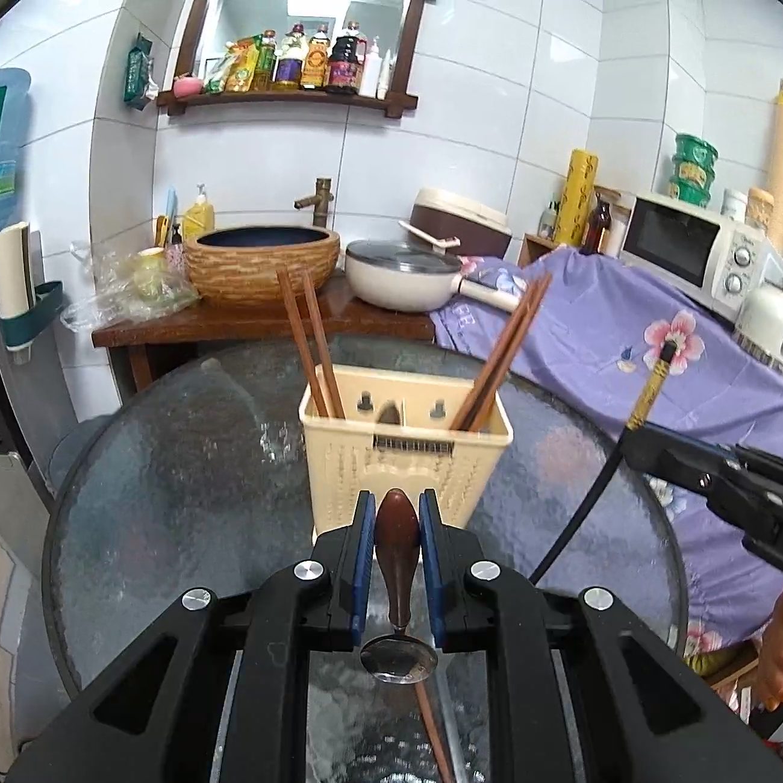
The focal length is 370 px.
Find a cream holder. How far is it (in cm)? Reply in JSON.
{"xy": [406, 457], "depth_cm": 24.6}
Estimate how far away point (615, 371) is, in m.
0.742
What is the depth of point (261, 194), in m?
0.934
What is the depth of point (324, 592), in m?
0.075
